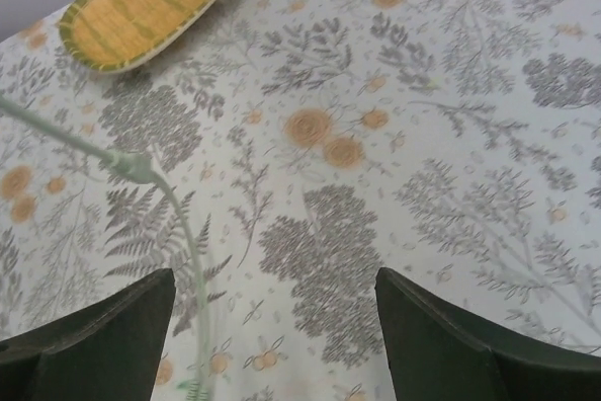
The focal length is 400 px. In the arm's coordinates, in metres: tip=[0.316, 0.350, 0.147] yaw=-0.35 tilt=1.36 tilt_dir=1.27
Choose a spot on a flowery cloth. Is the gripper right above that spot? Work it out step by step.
Flowery cloth: at (345, 129)
Spot straight below the gripper: (323, 344)
Gap right in the picture ≈ 0.027 m
Gap up in the picture ≈ 0.168 m
Picture right, in the arm's axes = (cos(yaw), sin(yaw)) = (cos(-0.35), sin(-0.35)) = (0.939, -0.343)
Picture up, in the arm's axes = (-sin(yaw), cos(yaw)) = (0.343, 0.939)
Move = gap right * picture right + gap up * picture up = 0.027 * (0.939, -0.343) + 0.168 * (0.343, 0.939) = (0.083, 0.148) m
Target = tip + move = (0.316, 0.350) + (0.083, 0.148) = (0.399, 0.498) m
Length of the move = sqrt(0.083^2 + 0.148^2) = 0.170 m
Lined up (within 0.02 m)? 0.170 >= 0.02, so no
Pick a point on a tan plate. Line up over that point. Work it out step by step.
Tan plate: at (122, 20)
Spot straight below the gripper: (323, 344)
Gap right in the picture ≈ -0.209 m
Gap up in the picture ≈ 0.366 m
Picture right, in the arm's axes = (cos(yaw), sin(yaw)) = (cos(-0.35), sin(-0.35)) = (0.939, -0.343)
Picture up, in the arm's axes = (-sin(yaw), cos(yaw)) = (0.343, 0.939)
Move = gap right * picture right + gap up * picture up = -0.209 * (0.939, -0.343) + 0.366 * (0.343, 0.939) = (-0.071, 0.415) m
Target = tip + move = (0.316, 0.350) + (-0.071, 0.415) = (0.245, 0.765) m
Length of the move = sqrt((-0.071)^2 + 0.415^2) = 0.421 m
Lined up already (within 0.02 m)? 0.421 >= 0.02, so no
